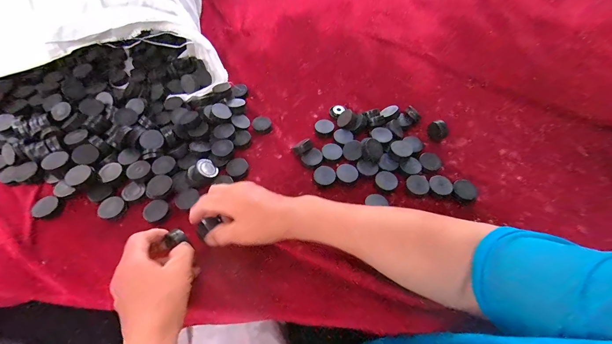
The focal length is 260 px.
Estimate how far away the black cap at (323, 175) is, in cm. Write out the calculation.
Opposite edges: (312, 176), (336, 176)
Actual size: about 3.6 cm
Size in the image = 336 - 312 = 24 px
Depth = focal length * actual size / size in the image = 260 * 3.6 / 24 = 39.0 cm
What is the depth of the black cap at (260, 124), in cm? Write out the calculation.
Opposite edges: (251, 125), (272, 125)
Actual size: about 3.5 cm
Size in the image = 272 - 251 = 21 px
Depth = focal length * actual size / size in the image = 260 * 3.5 / 21 = 43.3 cm
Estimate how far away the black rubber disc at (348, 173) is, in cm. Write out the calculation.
Opposite edges: (336, 173), (358, 173)
Actual size: about 3.4 cm
Size in the image = 358 - 336 = 22 px
Depth = focal length * actual size / size in the image = 260 * 3.4 / 22 = 40.2 cm
